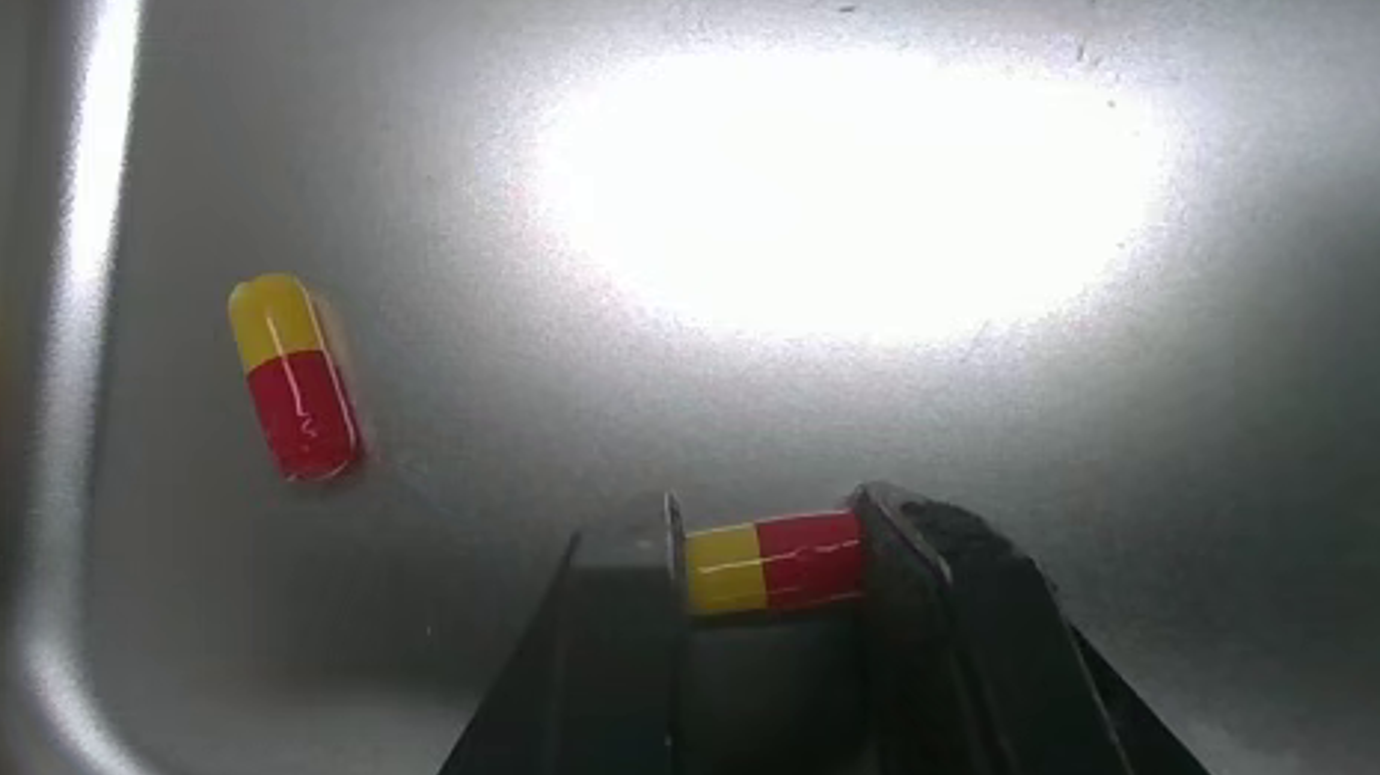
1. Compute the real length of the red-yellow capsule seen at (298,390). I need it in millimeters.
My estimate is 19 millimetres.
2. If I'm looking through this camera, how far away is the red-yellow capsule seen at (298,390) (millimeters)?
I'd estimate 104 millimetres.
